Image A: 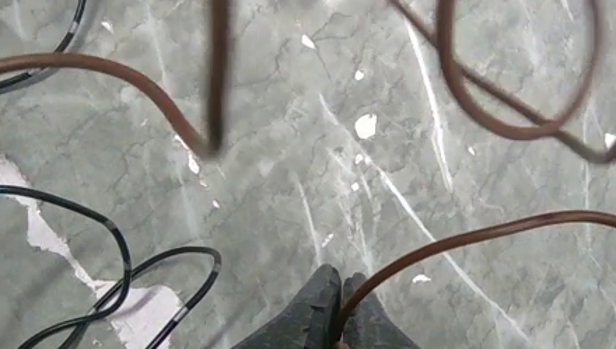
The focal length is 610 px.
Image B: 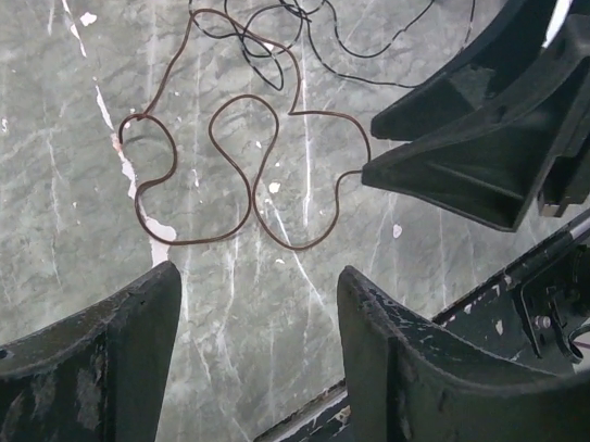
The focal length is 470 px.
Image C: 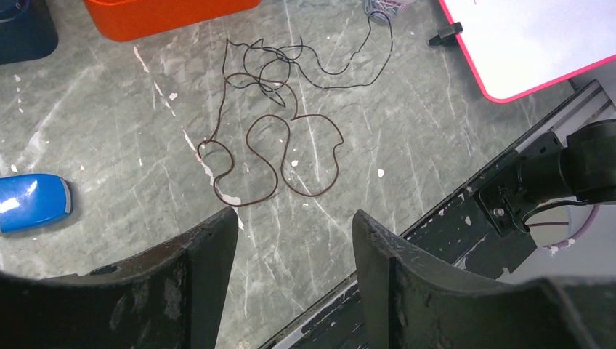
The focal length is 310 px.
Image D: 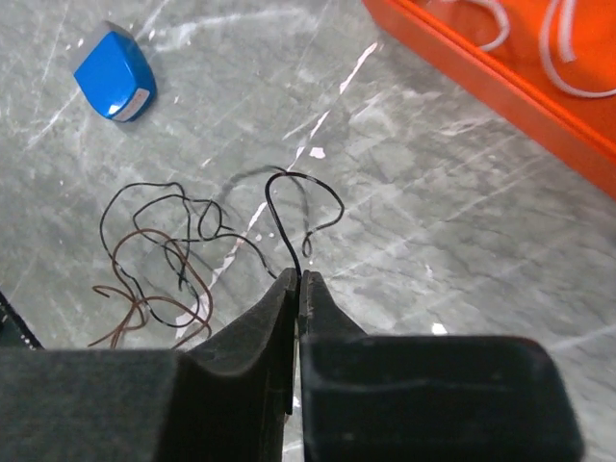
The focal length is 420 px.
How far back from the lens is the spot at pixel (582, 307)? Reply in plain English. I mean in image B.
17.5 in from the camera.
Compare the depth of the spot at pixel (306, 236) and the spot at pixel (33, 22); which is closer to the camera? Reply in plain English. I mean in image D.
Going with the spot at pixel (306, 236).
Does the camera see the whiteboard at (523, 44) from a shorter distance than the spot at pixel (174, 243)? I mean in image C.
No.
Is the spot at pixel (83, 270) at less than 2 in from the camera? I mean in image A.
No.
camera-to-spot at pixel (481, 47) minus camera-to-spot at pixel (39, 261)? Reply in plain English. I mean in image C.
The gap is 6.1 in.
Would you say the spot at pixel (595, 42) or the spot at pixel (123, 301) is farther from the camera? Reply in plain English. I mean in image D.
My answer is the spot at pixel (123, 301).
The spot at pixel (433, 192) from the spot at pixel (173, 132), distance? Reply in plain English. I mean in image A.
Close to 3.0 in.
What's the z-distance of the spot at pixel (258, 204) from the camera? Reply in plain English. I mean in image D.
It's about 9.7 in away.
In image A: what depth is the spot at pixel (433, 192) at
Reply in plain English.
About 7.1 in.
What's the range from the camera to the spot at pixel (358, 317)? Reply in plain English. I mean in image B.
The spot at pixel (358, 317) sits about 4.4 in away.
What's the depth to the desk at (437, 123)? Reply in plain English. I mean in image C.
The depth is 16.5 in.
